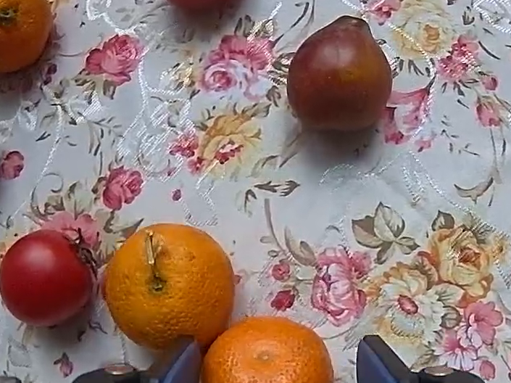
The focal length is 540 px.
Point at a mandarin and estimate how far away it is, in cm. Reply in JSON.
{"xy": [170, 277], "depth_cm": 15.7}
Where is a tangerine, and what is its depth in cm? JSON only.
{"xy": [267, 375], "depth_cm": 14.9}
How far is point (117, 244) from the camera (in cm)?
19.3
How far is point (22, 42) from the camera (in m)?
0.192
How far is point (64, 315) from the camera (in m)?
0.176
